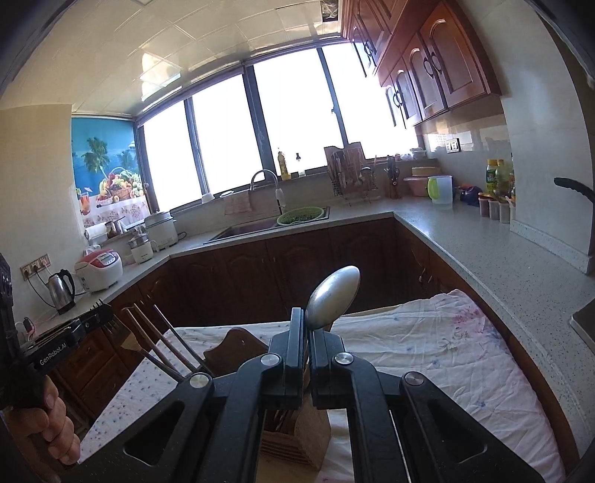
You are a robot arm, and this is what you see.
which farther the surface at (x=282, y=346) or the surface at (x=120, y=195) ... the surface at (x=120, y=195)
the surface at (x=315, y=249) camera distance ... 4.1ft
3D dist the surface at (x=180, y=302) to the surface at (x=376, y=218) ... 4.5ft
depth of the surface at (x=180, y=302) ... 4.6ft
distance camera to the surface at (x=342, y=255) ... 4.0ft
